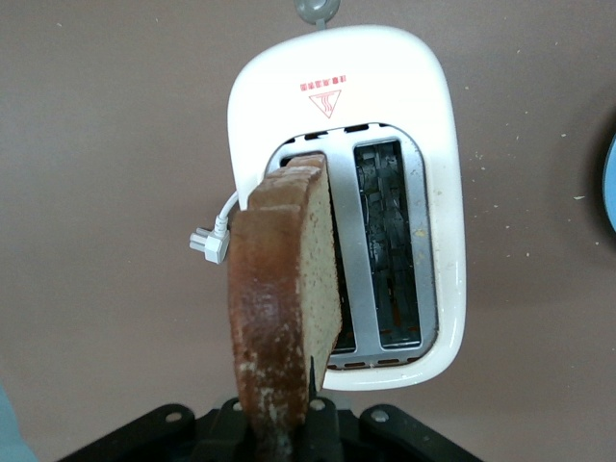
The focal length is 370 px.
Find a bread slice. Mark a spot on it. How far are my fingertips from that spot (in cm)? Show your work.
Where the fingertips would meet: pixel (288, 375), depth ~ 16.4 cm
Bread slice: pixel (283, 281), depth ~ 9.8 cm
Forward = object depth - fingertip depth = 9.8 - 16.4 = -6.6 cm
Right of the fingertips ~ 0.3 cm
Down from the fingertips ~ -5.0 cm
Total distance = sqrt(forward**2 + right**2 + down**2) = sqrt((-6.6)**2 + 0.3**2 + (-5.0)**2) = 8.3 cm
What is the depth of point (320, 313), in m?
0.140
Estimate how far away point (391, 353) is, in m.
0.241
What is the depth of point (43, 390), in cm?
49.6
